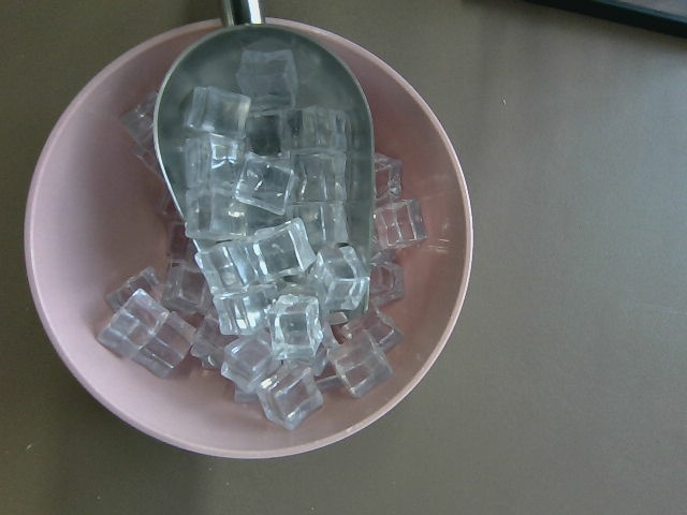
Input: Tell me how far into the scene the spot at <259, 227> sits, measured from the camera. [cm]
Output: ~23.7 cm
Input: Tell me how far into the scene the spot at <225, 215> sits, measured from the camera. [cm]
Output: ~23.4 cm
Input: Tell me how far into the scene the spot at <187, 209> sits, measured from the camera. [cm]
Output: ~23.5 cm
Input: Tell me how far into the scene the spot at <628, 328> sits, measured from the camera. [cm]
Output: ~35.0 cm
